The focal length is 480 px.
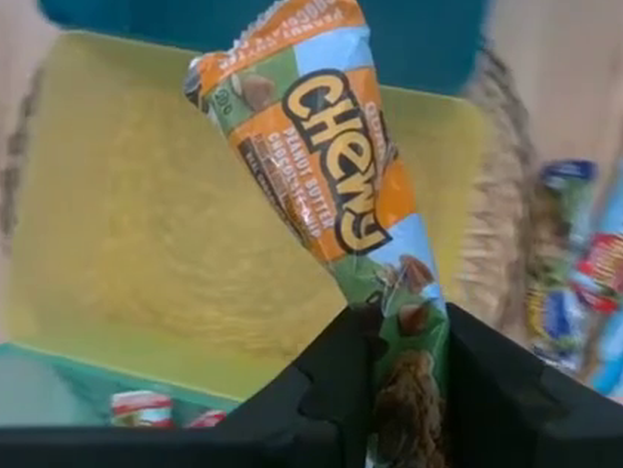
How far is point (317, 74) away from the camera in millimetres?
86

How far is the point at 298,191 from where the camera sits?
86mm

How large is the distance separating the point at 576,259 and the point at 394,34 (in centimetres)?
19.0

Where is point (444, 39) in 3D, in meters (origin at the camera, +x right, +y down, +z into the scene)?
(0.089, -0.130, 0.314)

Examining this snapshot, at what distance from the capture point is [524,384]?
0.062 m

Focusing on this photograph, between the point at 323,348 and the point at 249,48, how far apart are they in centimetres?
5.5

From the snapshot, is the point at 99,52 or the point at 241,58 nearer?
the point at 241,58

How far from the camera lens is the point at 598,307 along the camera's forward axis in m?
0.285

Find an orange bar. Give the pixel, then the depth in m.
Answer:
(326,153), 0.085 m

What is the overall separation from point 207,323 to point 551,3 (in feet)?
1.044

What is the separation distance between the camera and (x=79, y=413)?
366 mm

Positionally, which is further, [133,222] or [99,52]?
[133,222]

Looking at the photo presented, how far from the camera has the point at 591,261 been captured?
11.01 inches

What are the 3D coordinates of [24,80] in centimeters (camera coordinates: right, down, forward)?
(-21.6, -11.6, 38.3)

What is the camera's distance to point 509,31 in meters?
0.310

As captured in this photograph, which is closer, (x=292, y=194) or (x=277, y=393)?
(x=277, y=393)

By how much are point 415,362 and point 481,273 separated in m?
0.247

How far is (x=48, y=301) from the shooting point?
14.26 inches
